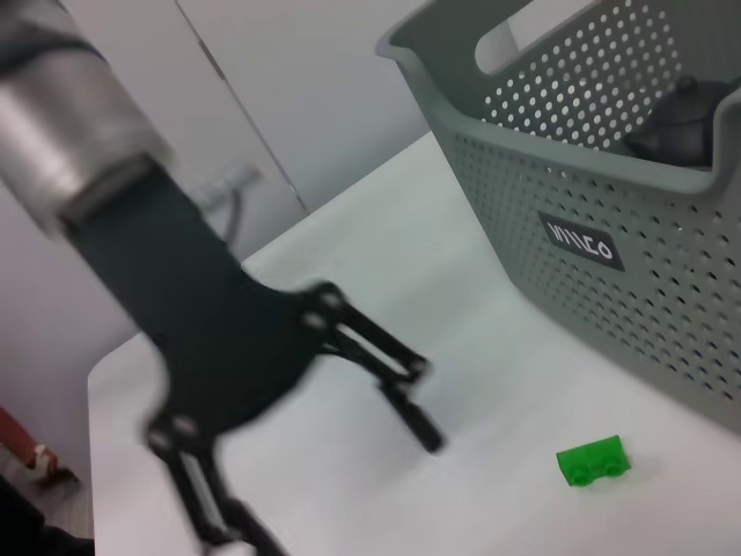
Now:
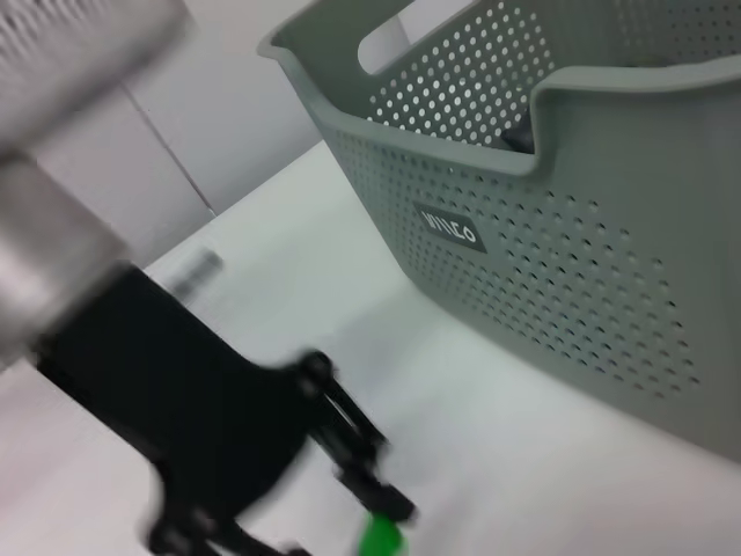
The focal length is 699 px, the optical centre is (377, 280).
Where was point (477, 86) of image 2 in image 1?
[598, 87]
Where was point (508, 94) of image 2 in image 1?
[631, 95]
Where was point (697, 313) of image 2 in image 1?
out of view
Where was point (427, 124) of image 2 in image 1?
[543, 126]
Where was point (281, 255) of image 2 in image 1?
[379, 256]
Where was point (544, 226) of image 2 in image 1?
[704, 248]
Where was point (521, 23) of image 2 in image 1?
[649, 22]
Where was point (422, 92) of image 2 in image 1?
[539, 92]
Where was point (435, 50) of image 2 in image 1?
[556, 49]
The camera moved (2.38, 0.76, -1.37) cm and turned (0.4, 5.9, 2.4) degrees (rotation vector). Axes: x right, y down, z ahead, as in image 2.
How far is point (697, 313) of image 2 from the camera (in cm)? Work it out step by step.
Same point in image 1: out of view, so can't triangulate
Depth: about 24.3 cm
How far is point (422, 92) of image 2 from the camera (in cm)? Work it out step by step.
Same point in image 1: (539, 92)
Lens distortion: small
Corrected for the turn = (539, 92) rotated by (-0.4, -5.9, -2.4) degrees = (457, 95)
Parallax in x = 457 - 422 = 35 px
Pixels from centre = 457 - 377 = 80 px
Depth = (focal length * move right - pixels from centre * move ahead) / parallax = (699 * 2.38 - 80 * (-1.37)) / 35 = (1663.62 - (-109.6)) / 35 = 1773.22 / 35 = 50.7 cm
